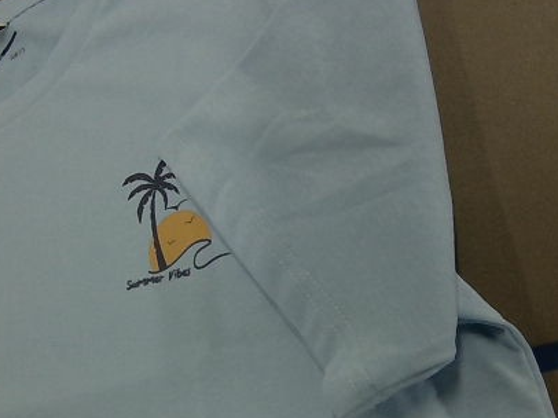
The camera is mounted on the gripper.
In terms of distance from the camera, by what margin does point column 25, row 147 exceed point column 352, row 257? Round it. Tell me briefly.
12cm, approximately.

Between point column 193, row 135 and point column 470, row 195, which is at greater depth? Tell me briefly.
Point column 193, row 135.

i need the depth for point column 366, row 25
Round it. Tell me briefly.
30cm from the camera.

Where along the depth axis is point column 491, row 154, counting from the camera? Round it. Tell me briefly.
Around 27cm.

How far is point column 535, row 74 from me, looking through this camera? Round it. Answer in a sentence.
It's 27cm away.

